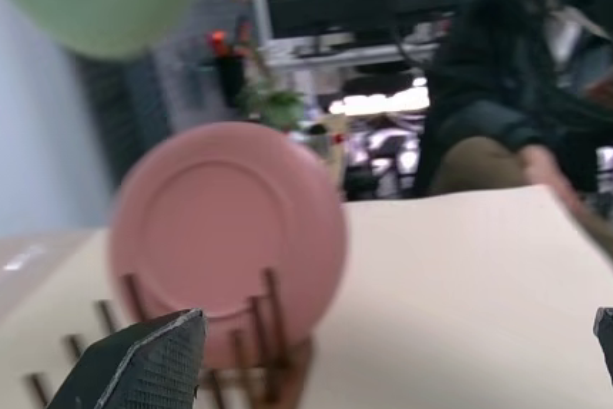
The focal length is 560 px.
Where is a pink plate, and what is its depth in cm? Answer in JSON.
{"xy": [230, 201], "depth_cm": 34.3}
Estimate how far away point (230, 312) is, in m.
0.35
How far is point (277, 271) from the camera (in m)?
0.35
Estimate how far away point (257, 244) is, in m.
0.34
